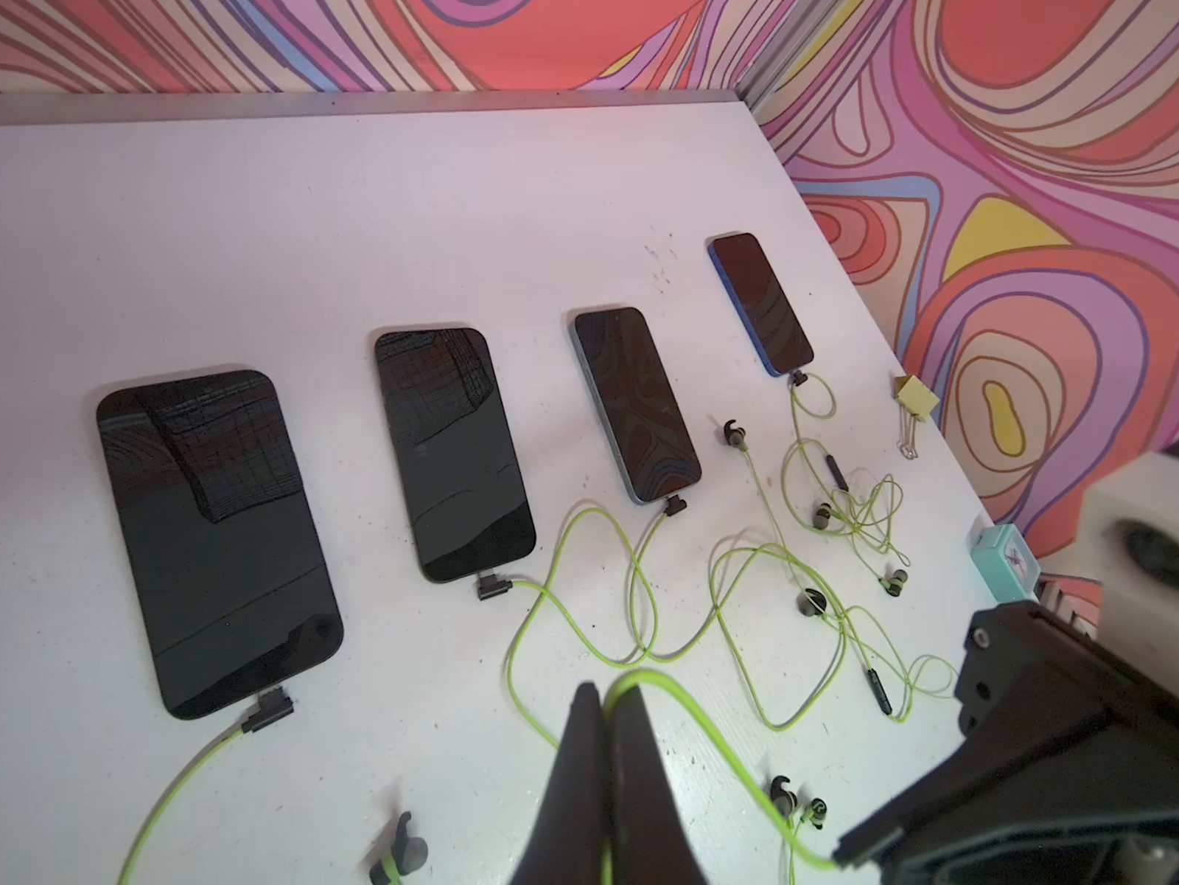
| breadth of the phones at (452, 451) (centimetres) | 7.1 |
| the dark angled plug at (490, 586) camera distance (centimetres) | 29.1 |
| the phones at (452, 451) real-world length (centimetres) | 14.8 |
